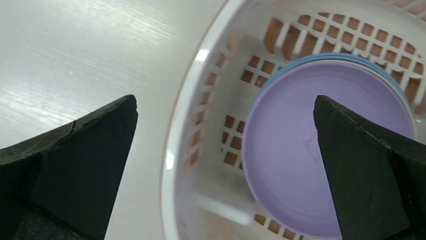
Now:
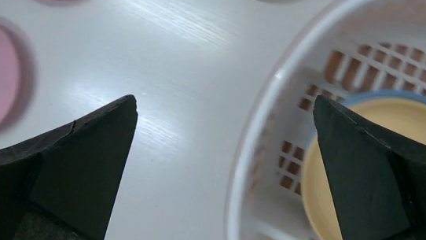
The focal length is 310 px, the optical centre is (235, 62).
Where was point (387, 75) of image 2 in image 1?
[326, 42]
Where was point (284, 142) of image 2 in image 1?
[227, 117]
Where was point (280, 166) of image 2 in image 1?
[224, 142]
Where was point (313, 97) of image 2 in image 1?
[254, 69]
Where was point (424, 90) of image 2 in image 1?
[360, 56]
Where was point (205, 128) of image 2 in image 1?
[141, 107]
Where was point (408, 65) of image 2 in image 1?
[345, 33]
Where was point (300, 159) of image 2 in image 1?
[242, 131]
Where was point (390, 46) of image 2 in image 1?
[327, 14]
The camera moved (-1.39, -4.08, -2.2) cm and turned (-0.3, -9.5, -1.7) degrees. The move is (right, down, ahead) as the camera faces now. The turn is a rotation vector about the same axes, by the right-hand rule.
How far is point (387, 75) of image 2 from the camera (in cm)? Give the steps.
In image 1: (326, 42)
Lens distortion: small
Without the rotation = (326, 42) rotated by (0.3, 9.5, 1.7) degrees = (386, 43)
Shift in y = 43 − 75 = -32 px
Pixels from centre = 43 − 62 = -19 px
Depth = (focal length × move down − pixels from centre × move ahead) / shift = (310 × (-4.08) − (-19) × (-2.2)) / (-32) = (-1264.8 − 41.8) / (-32) = -1306.6 / (-32) = 40.8 cm
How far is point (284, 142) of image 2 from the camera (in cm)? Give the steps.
In image 1: (227, 117)
Lens distortion: small
Without the rotation = (227, 117) rotated by (0.3, 9.5, 1.7) degrees = (277, 116)
Shift in y = 116 − 142 = -26 px
Pixels from centre = 116 − 62 = 54 px
Depth = (focal length × move down − pixels from centre × move ahead) / shift = (310 × (-4.08) − 54 × (-2.2)) / (-26) = (-1264.8 − (-118.8)) / (-26) = -1146 / (-26) = 44.1 cm
